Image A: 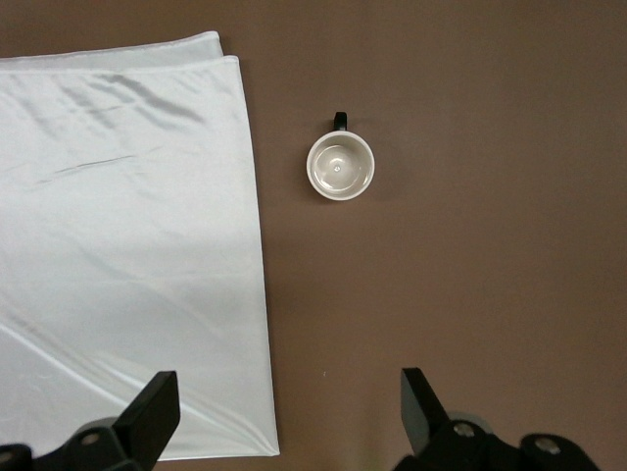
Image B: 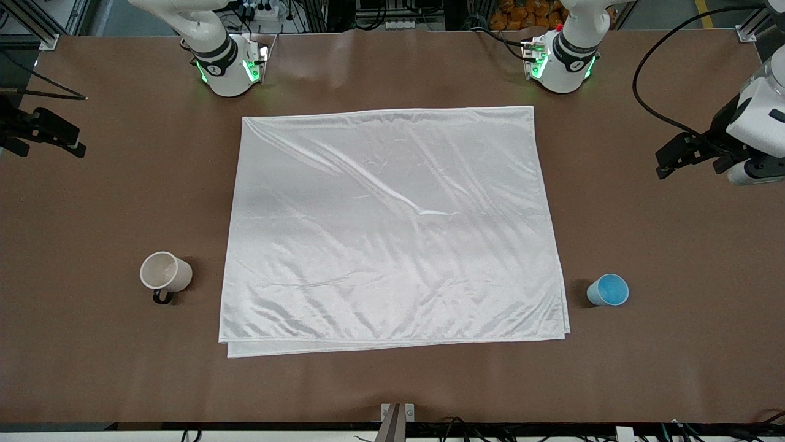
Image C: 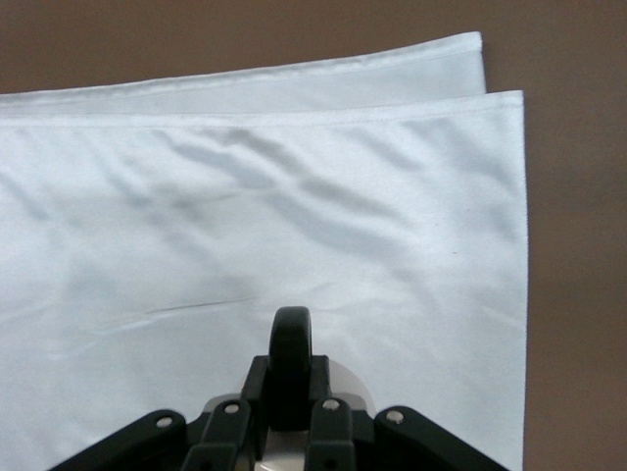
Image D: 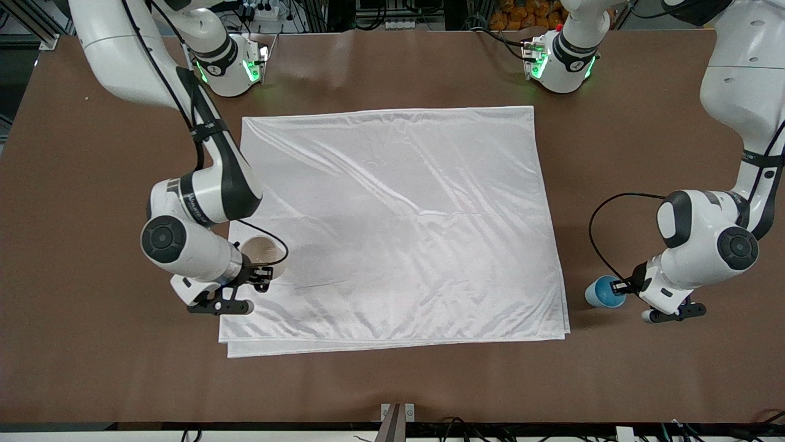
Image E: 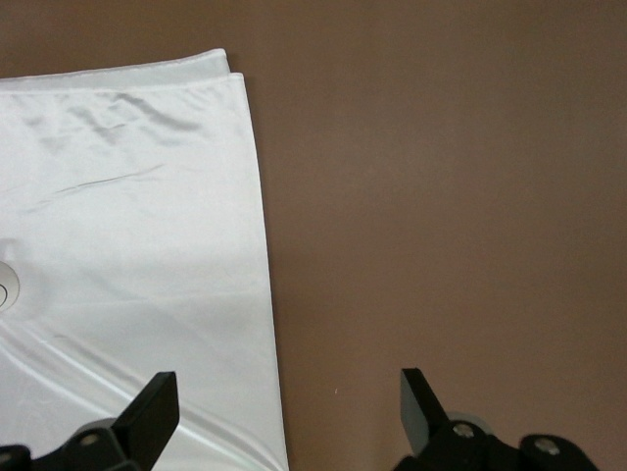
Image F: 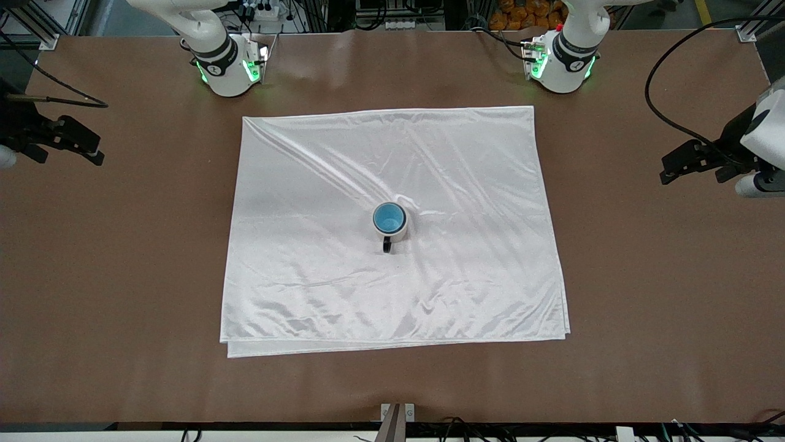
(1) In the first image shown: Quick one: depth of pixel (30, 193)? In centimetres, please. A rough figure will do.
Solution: 62 centimetres
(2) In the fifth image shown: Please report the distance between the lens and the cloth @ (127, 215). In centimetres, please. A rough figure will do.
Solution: 61 centimetres
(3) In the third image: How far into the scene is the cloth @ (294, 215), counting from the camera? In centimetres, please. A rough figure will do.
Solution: 28 centimetres
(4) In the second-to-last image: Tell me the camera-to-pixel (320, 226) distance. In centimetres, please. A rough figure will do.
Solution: 61 centimetres
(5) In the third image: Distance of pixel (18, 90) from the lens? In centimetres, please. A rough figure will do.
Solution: 28 centimetres
